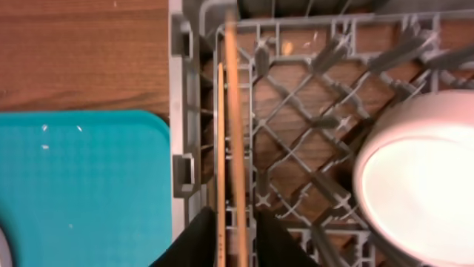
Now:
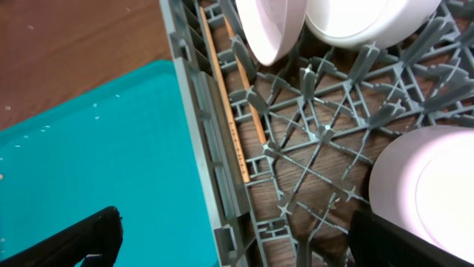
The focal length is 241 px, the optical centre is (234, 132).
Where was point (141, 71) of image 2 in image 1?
[119, 114]
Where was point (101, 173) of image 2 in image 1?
[43, 219]
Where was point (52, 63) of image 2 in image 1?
out of view
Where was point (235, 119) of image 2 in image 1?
[226, 225]
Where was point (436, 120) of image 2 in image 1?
out of view
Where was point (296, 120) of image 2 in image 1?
hidden
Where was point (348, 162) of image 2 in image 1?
out of view
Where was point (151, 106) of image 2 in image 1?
[124, 159]
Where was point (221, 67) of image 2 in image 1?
[226, 155]
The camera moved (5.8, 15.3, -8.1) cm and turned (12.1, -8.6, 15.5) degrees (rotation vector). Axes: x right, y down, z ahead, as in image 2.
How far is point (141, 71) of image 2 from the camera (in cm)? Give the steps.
In image 1: (119, 114)
Lens distortion: small
Corrected for the turn = (119, 114) rotated by (-12.1, 8.6, -15.5) degrees = (165, 190)
Shift in y = 190 - 71 = 119 px
Pixels from centre = 190 - 132 = 58 px
Depth = (focal length * move down - pixels from centre * move ahead) / shift = (241 * 15.3 - 58 * (-8.1)) / 119 = (3687.3 - (-469.8)) / 119 = 4157.1 / 119 = 34.9 cm
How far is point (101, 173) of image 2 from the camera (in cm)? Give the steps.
In image 1: (43, 219)
Lens distortion: small
Corrected for the turn = (43, 219) rotated by (-12.1, 8.6, -15.5) degrees = (113, 316)
Shift in y = 316 - 173 = 143 px
Pixels from centre = 316 - 132 = 184 px
Depth = (focal length * move down - pixels from centre * move ahead) / shift = (241 * 15.3 - 184 * (-8.1)) / 143 = (3687.3 - (-1490.4)) / 143 = 5177.7 / 143 = 36.2 cm
